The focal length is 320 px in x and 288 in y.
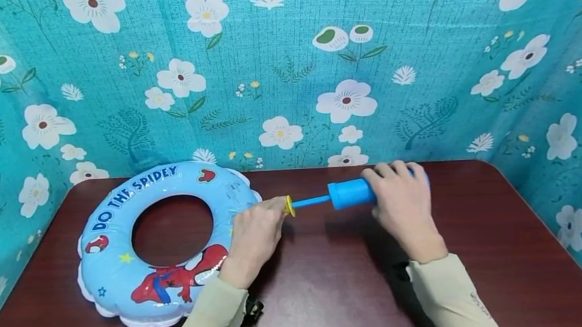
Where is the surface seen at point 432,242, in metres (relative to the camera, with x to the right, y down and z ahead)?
(0.192, 0.119, 0.476)

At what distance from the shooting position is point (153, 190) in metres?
0.651

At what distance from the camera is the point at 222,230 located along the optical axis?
0.588m

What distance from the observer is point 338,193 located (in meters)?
0.562

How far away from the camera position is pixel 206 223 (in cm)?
63.1

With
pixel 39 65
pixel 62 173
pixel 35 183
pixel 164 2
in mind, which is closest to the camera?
pixel 164 2

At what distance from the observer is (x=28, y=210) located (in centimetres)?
57.0

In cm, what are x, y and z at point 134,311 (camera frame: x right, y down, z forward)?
(-24.2, 25.5, 49.3)

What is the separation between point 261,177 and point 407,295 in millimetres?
398

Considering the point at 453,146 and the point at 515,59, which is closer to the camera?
the point at 515,59

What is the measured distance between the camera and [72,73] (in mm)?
537

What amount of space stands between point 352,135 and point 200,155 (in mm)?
348

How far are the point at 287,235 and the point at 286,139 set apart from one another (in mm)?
226

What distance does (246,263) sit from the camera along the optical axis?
488 mm

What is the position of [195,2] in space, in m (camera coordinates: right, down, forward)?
(-0.148, -0.280, 0.466)

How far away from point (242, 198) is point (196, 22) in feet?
1.207

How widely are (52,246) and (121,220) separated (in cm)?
18.0

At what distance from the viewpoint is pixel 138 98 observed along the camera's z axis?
59.9 cm

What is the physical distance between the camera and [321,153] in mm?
757

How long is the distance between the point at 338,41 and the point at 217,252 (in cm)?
45.3

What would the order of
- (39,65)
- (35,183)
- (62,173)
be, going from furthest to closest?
(62,173)
(35,183)
(39,65)

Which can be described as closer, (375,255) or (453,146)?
(375,255)

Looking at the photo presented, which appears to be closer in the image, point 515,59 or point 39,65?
point 39,65
